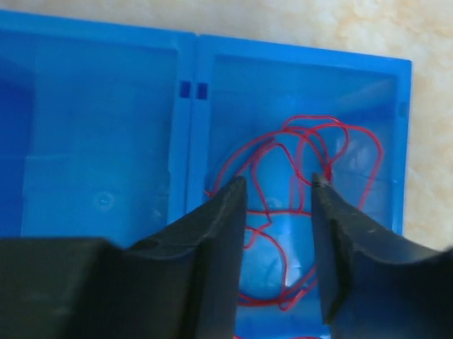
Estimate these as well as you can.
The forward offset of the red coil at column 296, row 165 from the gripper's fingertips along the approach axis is 11.3 centimetres.
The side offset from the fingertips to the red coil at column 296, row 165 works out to 1.9 centimetres right.
